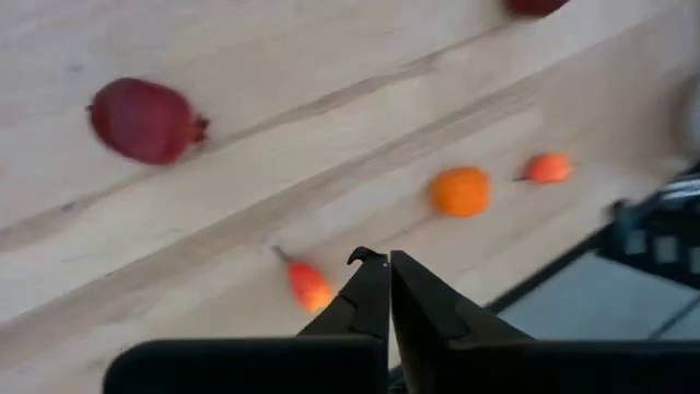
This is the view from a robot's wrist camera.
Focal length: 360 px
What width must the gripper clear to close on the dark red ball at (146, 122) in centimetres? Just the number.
4.0
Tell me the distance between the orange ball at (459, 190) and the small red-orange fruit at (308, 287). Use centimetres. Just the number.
13.2
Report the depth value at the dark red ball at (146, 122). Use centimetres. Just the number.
16.8
